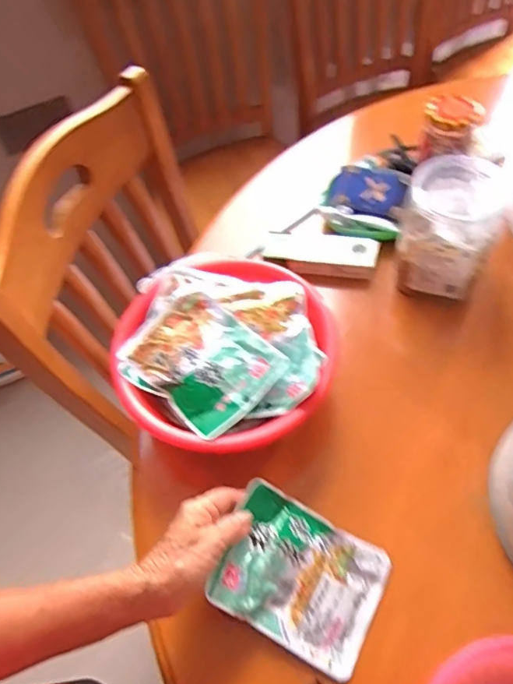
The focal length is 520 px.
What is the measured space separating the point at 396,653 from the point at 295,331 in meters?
0.31

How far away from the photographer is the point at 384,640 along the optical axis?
441mm

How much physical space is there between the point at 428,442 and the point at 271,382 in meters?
0.18

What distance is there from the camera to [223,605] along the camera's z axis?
1.390 feet

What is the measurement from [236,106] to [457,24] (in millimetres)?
655

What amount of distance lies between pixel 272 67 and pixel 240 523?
120.8 cm

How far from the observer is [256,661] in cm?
44.6

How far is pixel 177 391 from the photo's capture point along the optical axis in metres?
0.52

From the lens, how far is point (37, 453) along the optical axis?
1.50 m

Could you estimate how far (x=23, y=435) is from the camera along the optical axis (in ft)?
4.88

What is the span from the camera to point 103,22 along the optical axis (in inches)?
45.58

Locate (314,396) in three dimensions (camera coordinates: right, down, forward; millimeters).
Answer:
(54, 52, 490)

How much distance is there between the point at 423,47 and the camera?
1472 millimetres

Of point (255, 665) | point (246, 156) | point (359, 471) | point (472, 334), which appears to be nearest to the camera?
point (255, 665)

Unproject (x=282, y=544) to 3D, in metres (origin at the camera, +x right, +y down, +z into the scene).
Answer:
(0.024, 0.182, 0.462)

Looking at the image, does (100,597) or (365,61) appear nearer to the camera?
(100,597)

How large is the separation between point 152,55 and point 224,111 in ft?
0.73

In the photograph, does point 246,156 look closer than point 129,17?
No

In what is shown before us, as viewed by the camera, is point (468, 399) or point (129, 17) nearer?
point (468, 399)

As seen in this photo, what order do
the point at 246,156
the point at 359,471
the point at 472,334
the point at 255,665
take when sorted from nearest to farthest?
the point at 255,665, the point at 359,471, the point at 472,334, the point at 246,156

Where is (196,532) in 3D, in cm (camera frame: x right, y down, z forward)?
(-4.8, 15.4, 41.7)

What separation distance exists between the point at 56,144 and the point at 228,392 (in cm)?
36.4

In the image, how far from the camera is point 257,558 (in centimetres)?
45.3
